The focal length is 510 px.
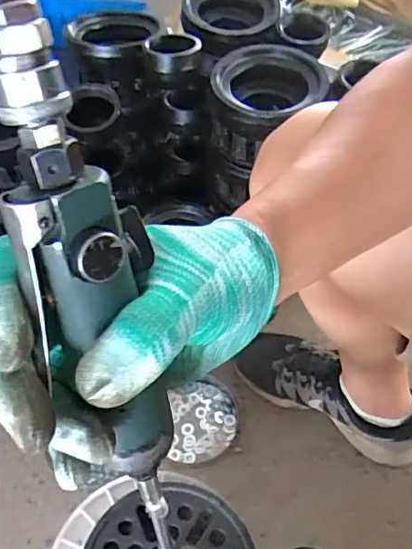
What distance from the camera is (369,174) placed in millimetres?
305

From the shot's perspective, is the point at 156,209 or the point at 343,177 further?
the point at 156,209

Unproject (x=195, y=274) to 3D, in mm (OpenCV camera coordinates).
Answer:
(-4, 0, 219)

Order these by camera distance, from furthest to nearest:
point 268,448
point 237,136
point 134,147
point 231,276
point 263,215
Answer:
point 134,147 → point 268,448 → point 237,136 → point 263,215 → point 231,276

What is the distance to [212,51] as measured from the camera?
73.5 centimetres

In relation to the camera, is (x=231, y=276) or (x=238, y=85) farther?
(x=238, y=85)

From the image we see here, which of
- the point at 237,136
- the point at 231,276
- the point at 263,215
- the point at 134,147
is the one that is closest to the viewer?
the point at 231,276

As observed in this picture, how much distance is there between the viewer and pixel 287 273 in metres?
0.285

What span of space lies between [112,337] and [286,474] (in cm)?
61.1

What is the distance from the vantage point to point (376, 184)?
307 millimetres

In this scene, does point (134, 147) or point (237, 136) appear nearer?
point (237, 136)

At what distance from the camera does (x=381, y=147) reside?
31.1cm

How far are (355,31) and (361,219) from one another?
1.133m

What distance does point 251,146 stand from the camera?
2.162ft

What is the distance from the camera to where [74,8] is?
44.66 inches

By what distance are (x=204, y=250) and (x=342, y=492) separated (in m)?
0.601

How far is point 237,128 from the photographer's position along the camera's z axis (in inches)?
24.79

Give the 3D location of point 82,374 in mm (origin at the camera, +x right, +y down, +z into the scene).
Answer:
(-44, 35, 183)

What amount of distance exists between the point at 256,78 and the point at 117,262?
0.570 meters

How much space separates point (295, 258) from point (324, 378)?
0.461 meters

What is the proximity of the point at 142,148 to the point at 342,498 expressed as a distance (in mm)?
592

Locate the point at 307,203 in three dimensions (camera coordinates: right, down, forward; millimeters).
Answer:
(57, -41, 293)

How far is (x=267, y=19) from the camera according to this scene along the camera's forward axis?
73.5cm
